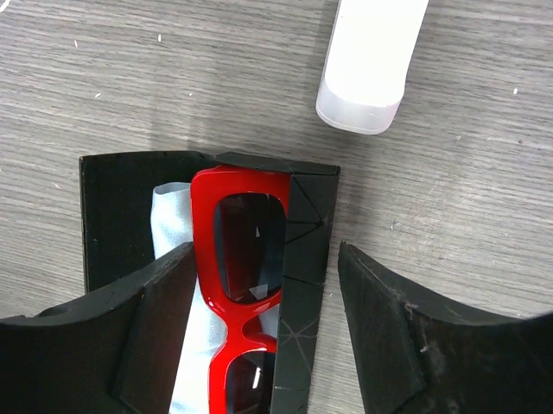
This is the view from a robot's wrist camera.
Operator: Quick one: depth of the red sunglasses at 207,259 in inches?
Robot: 5.5 in.
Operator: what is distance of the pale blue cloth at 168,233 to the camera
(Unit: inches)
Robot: 5.9 in.
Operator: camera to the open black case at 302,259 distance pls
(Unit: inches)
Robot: 5.4 in.
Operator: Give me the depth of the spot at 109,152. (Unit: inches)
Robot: 6.8 in.
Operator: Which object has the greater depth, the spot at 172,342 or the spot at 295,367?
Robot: The spot at 295,367.
